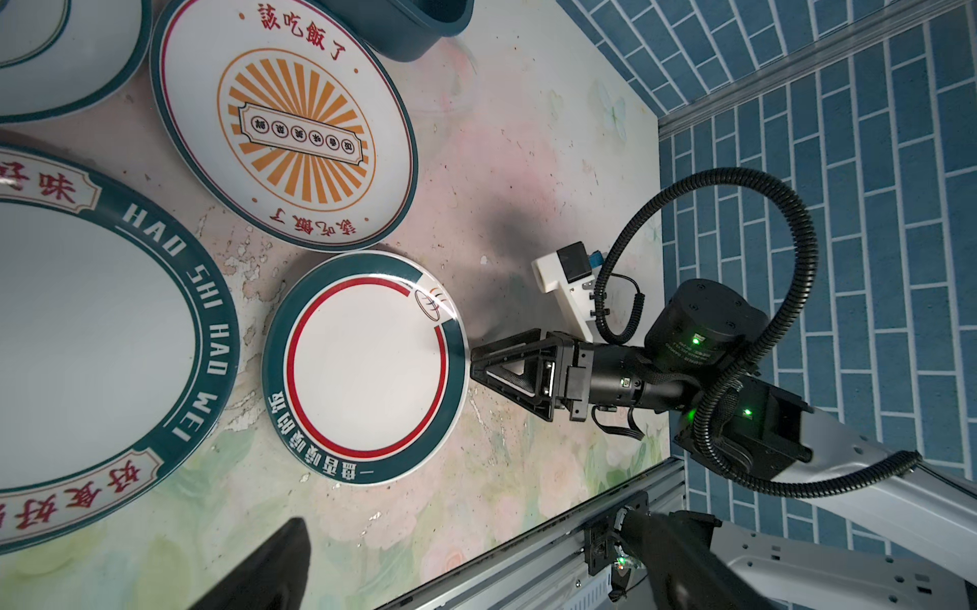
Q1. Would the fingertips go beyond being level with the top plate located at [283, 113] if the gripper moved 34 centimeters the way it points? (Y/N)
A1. Y

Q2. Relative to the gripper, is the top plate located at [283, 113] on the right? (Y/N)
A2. N

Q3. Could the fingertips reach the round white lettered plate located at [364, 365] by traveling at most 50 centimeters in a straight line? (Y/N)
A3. Y

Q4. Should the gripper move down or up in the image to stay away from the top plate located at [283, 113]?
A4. down

